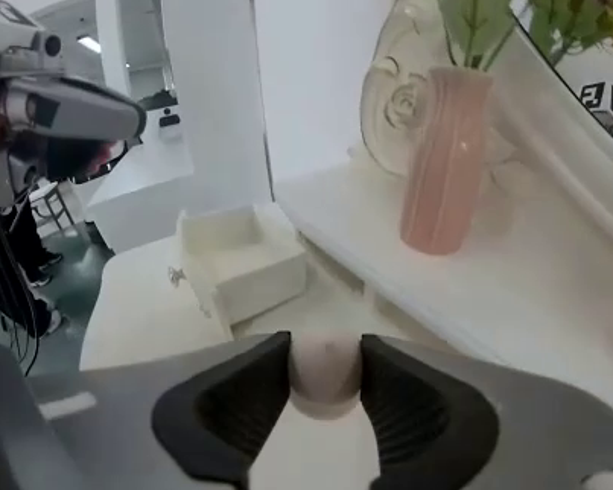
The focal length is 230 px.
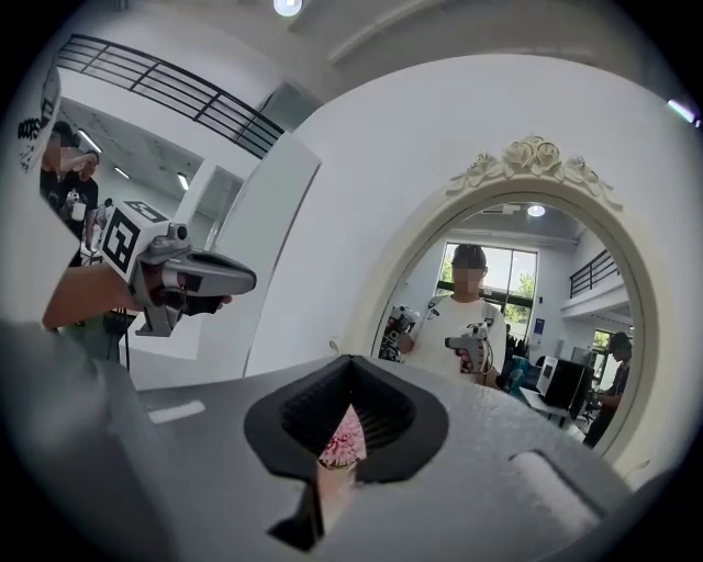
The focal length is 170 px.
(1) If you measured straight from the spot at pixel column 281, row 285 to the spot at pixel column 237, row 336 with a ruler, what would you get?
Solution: 34.4 centimeters.
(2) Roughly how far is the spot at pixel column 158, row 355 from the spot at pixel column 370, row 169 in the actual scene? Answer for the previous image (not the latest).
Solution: 33.5 centimeters.
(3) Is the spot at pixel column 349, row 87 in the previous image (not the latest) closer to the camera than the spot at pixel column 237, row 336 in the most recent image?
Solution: Yes.
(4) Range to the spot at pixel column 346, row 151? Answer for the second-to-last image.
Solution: 38.5 centimeters.
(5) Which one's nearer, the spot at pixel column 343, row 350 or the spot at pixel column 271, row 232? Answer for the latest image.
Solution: The spot at pixel column 343, row 350.
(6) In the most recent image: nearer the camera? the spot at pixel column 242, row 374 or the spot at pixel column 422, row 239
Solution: The spot at pixel column 422, row 239.
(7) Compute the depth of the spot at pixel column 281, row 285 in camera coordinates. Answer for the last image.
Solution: 65.8 centimeters.
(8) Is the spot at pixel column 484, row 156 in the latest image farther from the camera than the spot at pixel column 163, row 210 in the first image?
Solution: No.
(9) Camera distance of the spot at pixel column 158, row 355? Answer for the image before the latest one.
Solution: 20.5 centimeters.
